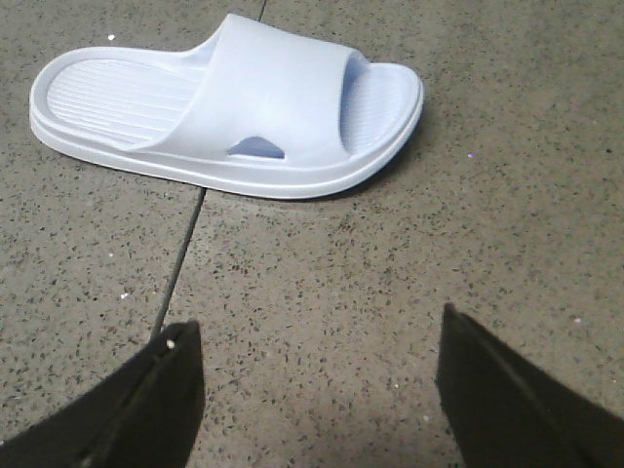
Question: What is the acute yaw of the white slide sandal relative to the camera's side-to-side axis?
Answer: 6 degrees.

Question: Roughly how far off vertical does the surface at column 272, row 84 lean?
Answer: 72 degrees.

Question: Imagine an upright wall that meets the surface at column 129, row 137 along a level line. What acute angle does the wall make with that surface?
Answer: 86 degrees.

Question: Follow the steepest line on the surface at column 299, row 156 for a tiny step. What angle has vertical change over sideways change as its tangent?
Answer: 55 degrees.

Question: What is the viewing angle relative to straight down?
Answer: 33 degrees.

